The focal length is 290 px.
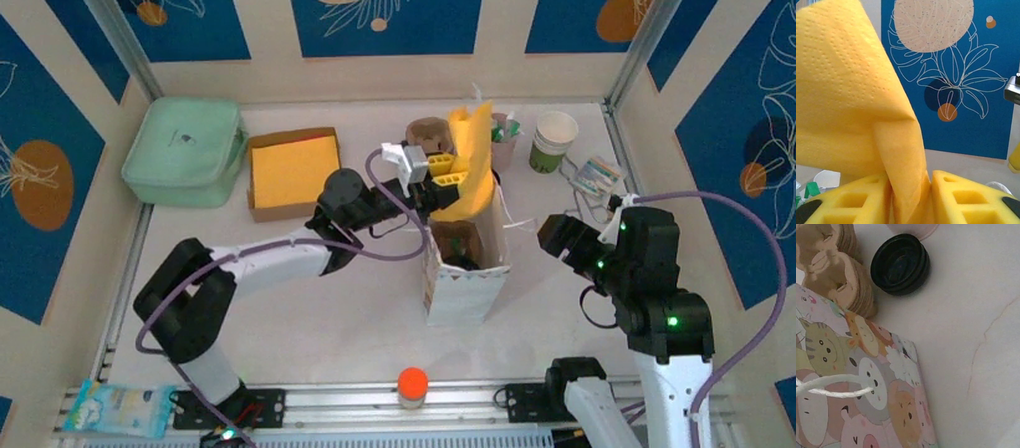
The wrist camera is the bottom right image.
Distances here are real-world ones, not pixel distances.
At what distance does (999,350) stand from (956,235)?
0.625 feet

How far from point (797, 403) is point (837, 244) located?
1.035ft

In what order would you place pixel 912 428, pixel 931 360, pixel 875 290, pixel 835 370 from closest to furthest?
pixel 835 370 → pixel 912 428 → pixel 931 360 → pixel 875 290

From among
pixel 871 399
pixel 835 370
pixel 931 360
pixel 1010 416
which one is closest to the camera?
pixel 835 370

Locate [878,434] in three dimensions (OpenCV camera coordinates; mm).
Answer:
(-24, 82, 237)

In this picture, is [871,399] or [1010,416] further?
[1010,416]

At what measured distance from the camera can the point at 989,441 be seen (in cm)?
33.1

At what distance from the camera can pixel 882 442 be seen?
238 mm

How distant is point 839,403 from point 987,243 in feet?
1.018

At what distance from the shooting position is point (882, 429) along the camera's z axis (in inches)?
9.64

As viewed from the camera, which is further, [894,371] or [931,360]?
[931,360]

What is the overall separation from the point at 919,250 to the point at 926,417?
227 millimetres

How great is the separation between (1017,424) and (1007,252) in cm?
22.1

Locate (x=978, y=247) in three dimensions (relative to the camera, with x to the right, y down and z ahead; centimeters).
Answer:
(10.0, -12.6, 41.1)

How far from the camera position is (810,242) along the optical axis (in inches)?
19.74

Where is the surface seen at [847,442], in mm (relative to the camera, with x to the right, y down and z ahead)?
(-43, 76, 203)

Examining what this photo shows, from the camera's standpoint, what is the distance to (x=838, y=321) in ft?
0.857

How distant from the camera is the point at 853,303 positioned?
39.3 cm

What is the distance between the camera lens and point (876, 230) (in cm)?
52.0

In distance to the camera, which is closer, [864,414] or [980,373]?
[864,414]

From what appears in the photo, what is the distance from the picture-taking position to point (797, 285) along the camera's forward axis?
0.237m

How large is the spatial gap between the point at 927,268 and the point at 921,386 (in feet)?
0.556

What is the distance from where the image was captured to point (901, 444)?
261 mm
